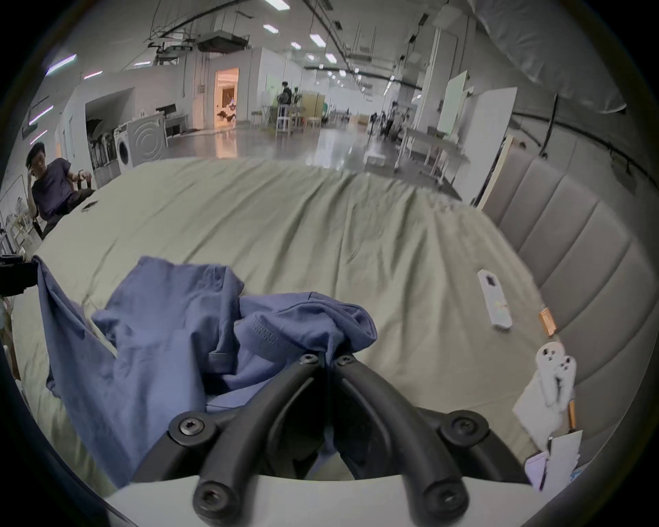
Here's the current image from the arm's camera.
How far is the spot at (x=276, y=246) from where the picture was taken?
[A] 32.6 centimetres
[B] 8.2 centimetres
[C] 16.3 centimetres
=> A
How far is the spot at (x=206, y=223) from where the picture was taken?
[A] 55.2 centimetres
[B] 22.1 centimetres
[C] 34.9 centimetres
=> C
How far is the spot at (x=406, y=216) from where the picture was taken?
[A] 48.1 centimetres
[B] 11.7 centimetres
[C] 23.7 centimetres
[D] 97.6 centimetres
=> A
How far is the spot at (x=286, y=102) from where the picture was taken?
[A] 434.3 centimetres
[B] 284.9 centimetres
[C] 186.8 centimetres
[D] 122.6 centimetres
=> A
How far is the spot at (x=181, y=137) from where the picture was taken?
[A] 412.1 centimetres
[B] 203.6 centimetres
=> A
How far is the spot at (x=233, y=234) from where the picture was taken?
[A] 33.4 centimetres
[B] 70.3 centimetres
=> A
